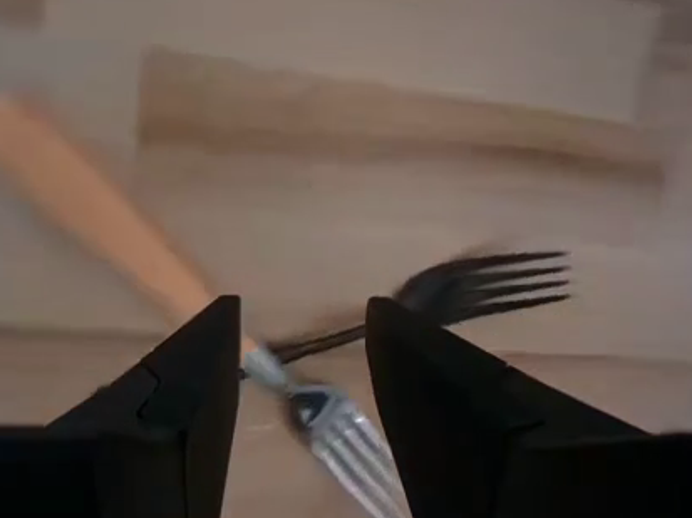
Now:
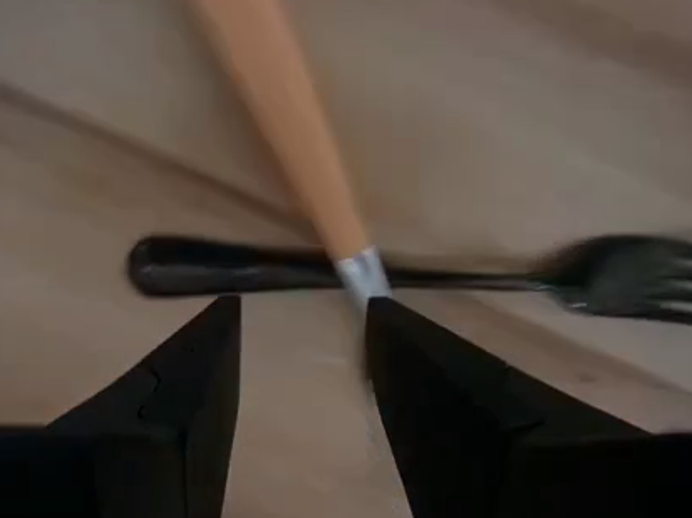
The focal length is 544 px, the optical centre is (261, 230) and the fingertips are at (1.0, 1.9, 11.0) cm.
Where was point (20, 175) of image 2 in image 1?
out of view
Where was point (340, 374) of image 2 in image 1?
[274, 436]
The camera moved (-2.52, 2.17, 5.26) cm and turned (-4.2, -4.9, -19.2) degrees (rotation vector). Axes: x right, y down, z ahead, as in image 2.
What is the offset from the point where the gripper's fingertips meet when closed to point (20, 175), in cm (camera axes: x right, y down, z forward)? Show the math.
Same point in image 1: out of view, so can't triangulate
Depth ~ 14.1 cm
Right of the camera = (x - centre x) * depth / focal length = (20 - 261) * 14.1 / 544 = -6.2 cm
Down from the camera = (y - centre y) * depth / focal length = (175 - 230) * 14.1 / 544 = -1.4 cm
From the fingertips = (right, down, depth) - fingertips = (-6.2, -1.4, 14.1) - (1.0, 1.9, 11.0) = (-7.2, -3.3, 3.1) cm
Between the fingers? no
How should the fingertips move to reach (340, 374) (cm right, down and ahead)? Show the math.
Same point in image 1: (274, 436)
Lens distortion: small
Corrected for the turn = (274, 436) rotated by (4.2, 4.9, 19.2) degrees = (259, 393)
Parallax in x = 259 - 340 = -81 px
Pixels from centre = 259 - 261 = -2 px
Depth = (focal length * move right - pixels from centre * move ahead) / parallax = (544 * (-2.52) - (-2) * 5.26) / (-81) = (-1370.88 - (-10.52)) / (-81) = -1360.36 / (-81) = 16.8 cm
Right of the camera = (x - centre x) * depth / focal length = (340 - 261) * 16.8 / 544 = 2.4 cm
Down from the camera = (y - centre y) * depth / focal length = (374 - 230) * 16.8 / 544 = 4.4 cm
From the fingertips = (right, down, depth) - fingertips = (2.4, 4.4, 16.8) - (1.0, 1.9, 11.0) = (1.4, 2.5, 5.8) cm
Between the fingers? no
